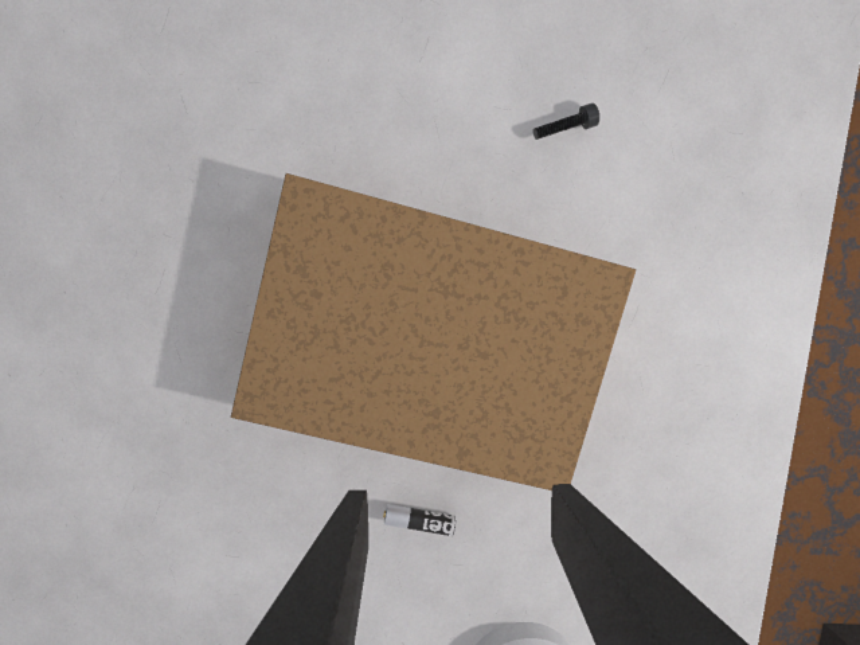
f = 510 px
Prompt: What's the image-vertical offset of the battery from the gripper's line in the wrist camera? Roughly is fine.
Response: 12 centimeters down

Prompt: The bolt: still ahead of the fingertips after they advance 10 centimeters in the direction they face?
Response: yes

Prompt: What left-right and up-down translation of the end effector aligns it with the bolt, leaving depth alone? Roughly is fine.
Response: 10 centimeters right, 16 centimeters up

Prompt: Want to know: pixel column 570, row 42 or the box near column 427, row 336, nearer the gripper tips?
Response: the box

